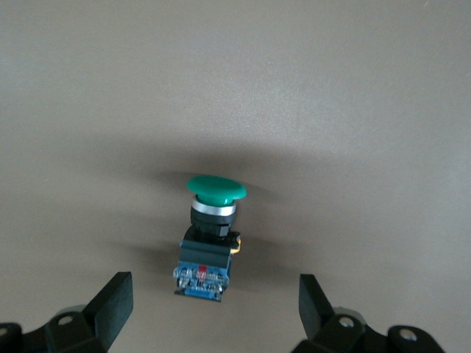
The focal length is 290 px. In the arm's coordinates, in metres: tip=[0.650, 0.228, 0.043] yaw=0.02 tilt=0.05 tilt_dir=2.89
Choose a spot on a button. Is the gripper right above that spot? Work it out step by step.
Button: pixel (213, 220)
Spot straight below the gripper: (221, 266)
Gap right in the picture: about -0.004 m
Gap up in the picture: about 0.030 m
Picture right, in the arm's axes = (cos(yaw), sin(yaw)) = (cos(0.02), sin(0.02)) = (1.000, 0.020)
Picture up, in the arm's axes = (-sin(yaw), cos(yaw)) = (-0.020, 1.000)
Move = gap right * picture right + gap up * picture up = -0.004 * (1.000, 0.020) + 0.030 * (-0.020, 1.000) = (-0.005, 0.030) m
New position = tip + move = (0.650, 0.228) + (-0.005, 0.030) = (0.645, 0.258) m
Distance to move = sqrt((-0.005)^2 + 0.030^2) = 0.030 m
Lined up (within 0.02 m)? 0.030 >= 0.02, so no
